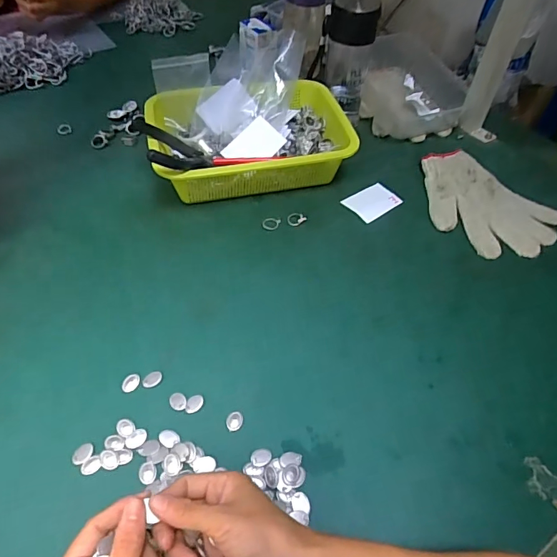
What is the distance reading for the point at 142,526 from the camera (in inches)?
11.64

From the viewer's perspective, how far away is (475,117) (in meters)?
0.759

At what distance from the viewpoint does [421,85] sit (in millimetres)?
820

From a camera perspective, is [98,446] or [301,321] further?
[301,321]

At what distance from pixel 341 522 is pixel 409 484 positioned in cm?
7.1

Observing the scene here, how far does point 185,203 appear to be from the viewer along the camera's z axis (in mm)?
601

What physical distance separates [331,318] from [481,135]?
19.41 inches

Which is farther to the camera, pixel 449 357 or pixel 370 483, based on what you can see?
pixel 449 357

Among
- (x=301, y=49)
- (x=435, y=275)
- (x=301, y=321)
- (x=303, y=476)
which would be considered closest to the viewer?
(x=303, y=476)

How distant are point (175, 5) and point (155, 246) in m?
0.734

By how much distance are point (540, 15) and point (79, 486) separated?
32.72 inches

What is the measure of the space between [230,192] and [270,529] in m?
0.426

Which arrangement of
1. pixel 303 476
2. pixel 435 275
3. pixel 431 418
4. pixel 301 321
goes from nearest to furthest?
pixel 303 476 < pixel 431 418 < pixel 301 321 < pixel 435 275

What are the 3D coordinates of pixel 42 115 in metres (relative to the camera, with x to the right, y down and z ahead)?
(-0.389, -0.268, 0.736)

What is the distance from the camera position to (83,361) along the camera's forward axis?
1.491ft

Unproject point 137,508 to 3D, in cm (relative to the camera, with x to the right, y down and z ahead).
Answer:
(-9.5, 15.5, 30.1)

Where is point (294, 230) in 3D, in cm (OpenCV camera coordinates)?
(2.1, -6.5, 59.6)

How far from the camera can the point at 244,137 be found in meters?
0.601

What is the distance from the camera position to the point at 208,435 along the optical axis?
411mm

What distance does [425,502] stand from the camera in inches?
15.03

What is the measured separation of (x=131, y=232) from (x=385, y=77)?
57.1 cm

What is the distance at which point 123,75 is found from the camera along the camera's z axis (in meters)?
0.823

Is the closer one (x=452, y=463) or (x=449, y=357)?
(x=452, y=463)
